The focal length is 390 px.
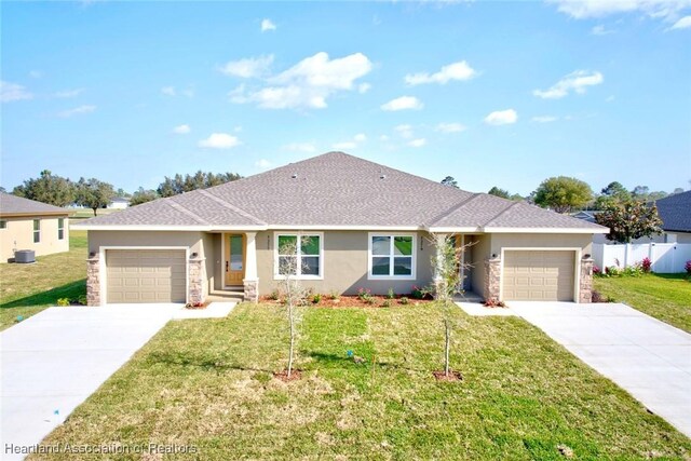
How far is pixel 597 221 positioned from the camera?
22469 mm

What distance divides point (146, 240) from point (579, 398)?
12764mm

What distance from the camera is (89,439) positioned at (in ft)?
18.6

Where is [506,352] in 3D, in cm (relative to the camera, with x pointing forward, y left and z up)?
(919, -384, -290)

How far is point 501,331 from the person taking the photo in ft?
34.9

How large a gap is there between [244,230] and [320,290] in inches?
143

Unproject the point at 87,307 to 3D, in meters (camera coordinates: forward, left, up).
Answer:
(12.77, 8.52, -2.54)

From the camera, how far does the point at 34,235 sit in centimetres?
2414

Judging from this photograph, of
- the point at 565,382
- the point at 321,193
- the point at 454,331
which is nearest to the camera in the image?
the point at 565,382

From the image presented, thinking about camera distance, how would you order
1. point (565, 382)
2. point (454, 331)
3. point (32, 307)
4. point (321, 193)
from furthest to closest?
1. point (321, 193)
2. point (32, 307)
3. point (454, 331)
4. point (565, 382)

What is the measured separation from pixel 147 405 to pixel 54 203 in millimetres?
48919

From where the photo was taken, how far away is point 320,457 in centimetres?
534

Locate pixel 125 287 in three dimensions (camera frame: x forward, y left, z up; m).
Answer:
(13.13, 7.47, -1.95)

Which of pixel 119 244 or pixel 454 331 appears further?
pixel 119 244

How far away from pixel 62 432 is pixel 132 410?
3.12 feet

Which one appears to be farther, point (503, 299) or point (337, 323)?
point (503, 299)

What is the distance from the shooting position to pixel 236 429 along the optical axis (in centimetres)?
601

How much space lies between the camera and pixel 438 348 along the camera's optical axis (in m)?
9.41

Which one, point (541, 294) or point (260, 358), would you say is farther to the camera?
point (541, 294)

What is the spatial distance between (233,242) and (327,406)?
1142 centimetres

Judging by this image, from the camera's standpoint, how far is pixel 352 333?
10445mm

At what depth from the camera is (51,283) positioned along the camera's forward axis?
16797mm

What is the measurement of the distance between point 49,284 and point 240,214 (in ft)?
31.3
